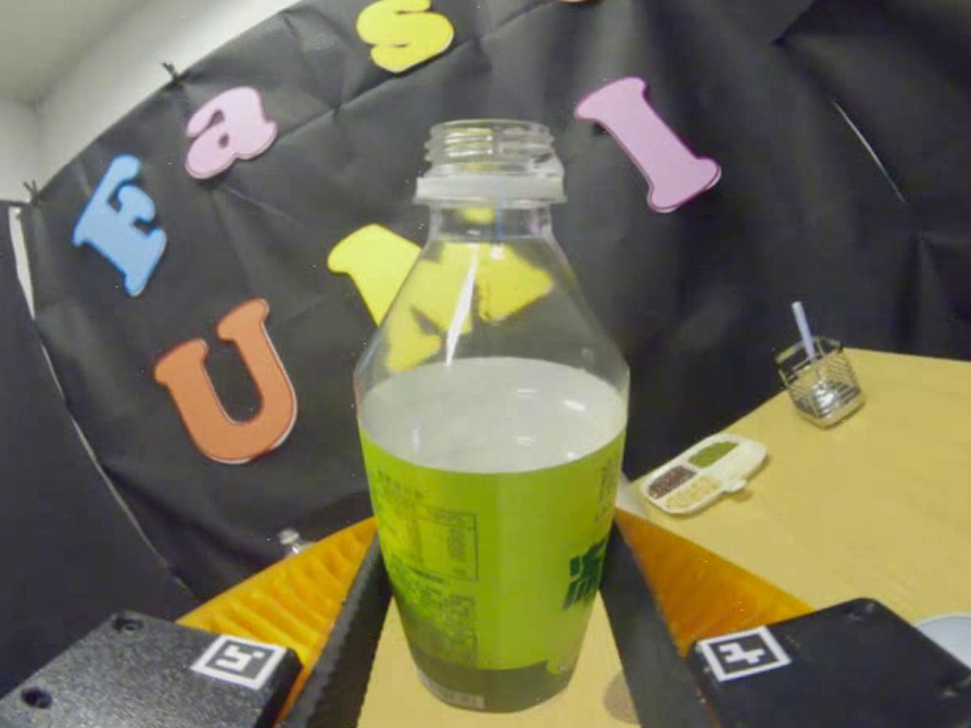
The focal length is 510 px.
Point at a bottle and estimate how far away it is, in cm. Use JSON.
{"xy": [491, 371], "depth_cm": 9.9}
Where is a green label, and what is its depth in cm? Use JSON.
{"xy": [491, 537], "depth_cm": 9.7}
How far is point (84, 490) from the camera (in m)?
0.751
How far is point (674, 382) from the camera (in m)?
0.794
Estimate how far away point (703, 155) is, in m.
0.815
